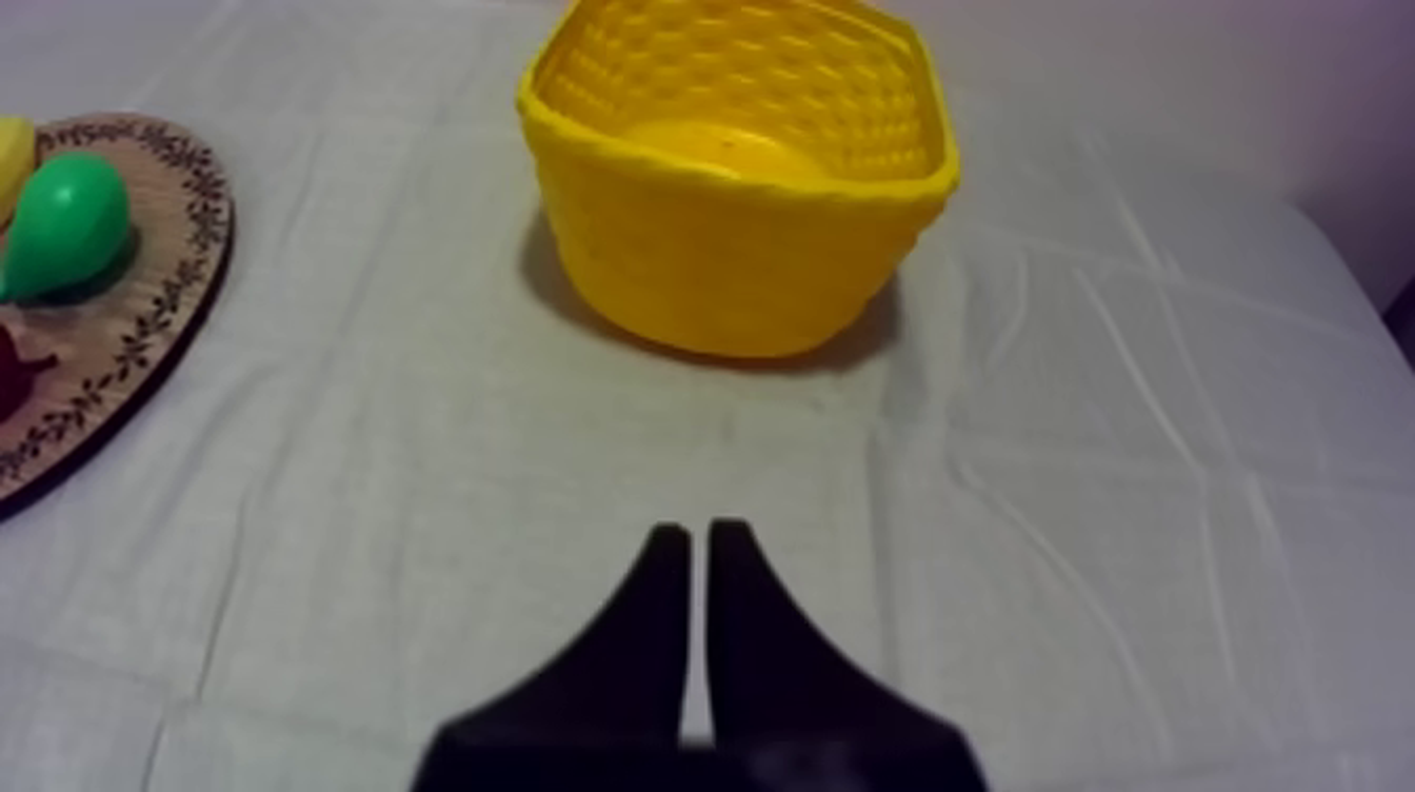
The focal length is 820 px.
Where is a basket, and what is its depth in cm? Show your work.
Position in the image: (716, 255)
Edges: (540, 180), (959, 180)
Apparent size = 959 - 540 = 419 px
Physical size: about 16.2 cm
Distance from the camera = focal length * physical size / apparent size = 820 * 16.2 / 419 = 31.7 cm
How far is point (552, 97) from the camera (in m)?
0.335
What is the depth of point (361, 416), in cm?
30.1
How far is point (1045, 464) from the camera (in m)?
0.360
